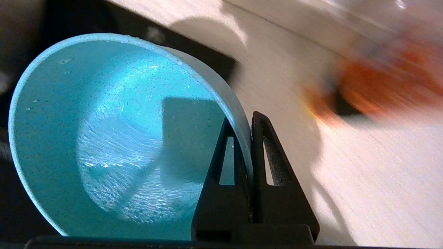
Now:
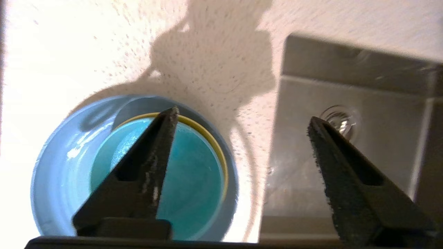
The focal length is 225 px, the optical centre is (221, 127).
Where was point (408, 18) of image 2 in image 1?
out of view
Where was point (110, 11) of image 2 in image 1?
[325, 136]
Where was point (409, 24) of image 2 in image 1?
out of view
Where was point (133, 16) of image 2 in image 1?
[344, 146]
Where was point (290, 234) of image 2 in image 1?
out of view
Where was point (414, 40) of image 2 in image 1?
out of view
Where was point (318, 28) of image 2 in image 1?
out of view
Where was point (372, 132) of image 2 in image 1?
out of view
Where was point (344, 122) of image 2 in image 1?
out of view
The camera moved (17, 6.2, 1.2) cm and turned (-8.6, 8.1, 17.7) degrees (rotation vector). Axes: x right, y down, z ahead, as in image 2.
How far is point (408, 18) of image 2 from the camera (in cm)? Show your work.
Same point in image 1: out of view, so can't triangulate
Depth by eye ≈ 28.6 cm
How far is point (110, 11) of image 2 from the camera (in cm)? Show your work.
Same point in image 1: (325, 136)
Lens distortion: small
Corrected for the turn = (325, 136) rotated by (8.6, -8.1, -17.7) degrees = (283, 77)
Disparity in x = 283 − 110 = 173 px
Pixels from centre = 283 − 221 = 62 px
Depth = (focal length × move right − pixels from centre × move ahead) ÷ disparity = (225 × 17 − 62 × 1.2) ÷ 173 = (3825 − 74.4) ÷ 173 = 3750.6 ÷ 173 = 21.7 cm
